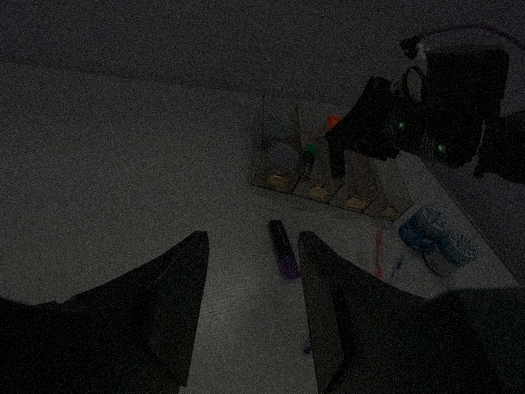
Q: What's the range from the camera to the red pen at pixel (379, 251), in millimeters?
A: About 583 mm
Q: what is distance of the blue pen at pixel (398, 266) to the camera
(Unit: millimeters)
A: About 578 mm
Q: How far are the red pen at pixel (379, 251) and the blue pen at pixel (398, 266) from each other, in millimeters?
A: About 42 mm
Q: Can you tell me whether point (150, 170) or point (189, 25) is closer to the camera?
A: Point (150, 170)
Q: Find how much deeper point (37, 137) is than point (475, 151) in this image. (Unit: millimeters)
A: About 152 mm
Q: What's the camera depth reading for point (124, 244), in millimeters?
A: About 424 mm
